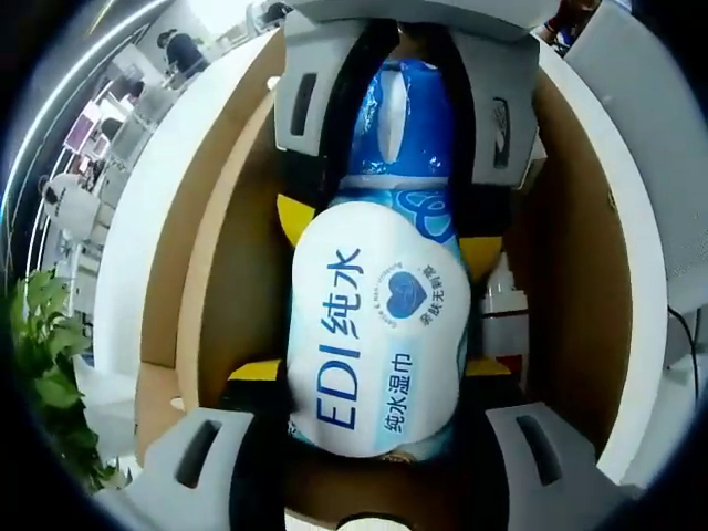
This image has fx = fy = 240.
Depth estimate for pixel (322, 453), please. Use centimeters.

Its depth is about 7.7 centimeters.

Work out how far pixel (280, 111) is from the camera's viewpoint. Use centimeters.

Pixel (280, 111) sits about 7.9 centimeters away.

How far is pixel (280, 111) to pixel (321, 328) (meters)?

Best guess: 0.091 meters.

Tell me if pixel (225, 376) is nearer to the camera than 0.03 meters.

No.

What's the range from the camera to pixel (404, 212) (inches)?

Pixel (404, 212) sits about 4.0 inches away.

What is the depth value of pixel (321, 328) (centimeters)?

That's 9.1 centimeters.

